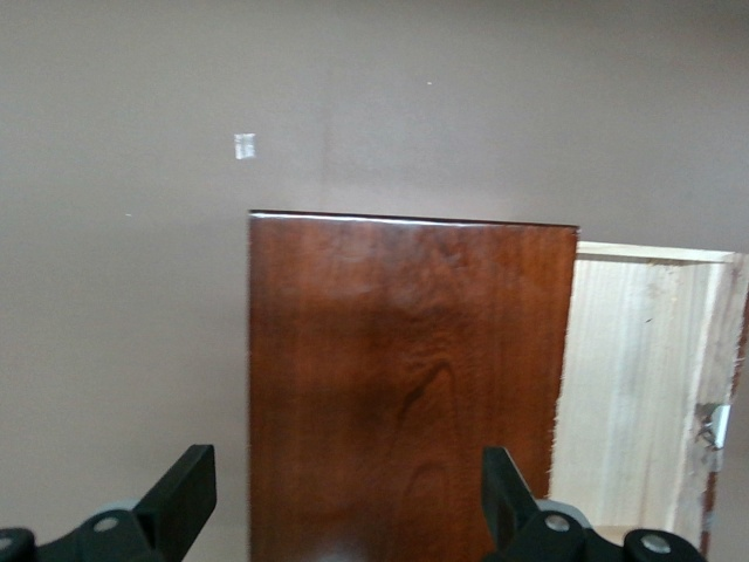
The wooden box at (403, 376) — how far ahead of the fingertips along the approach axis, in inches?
7.8
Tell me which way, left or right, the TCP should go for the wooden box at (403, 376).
right
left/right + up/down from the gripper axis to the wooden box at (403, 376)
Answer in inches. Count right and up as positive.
1.2, -1.1
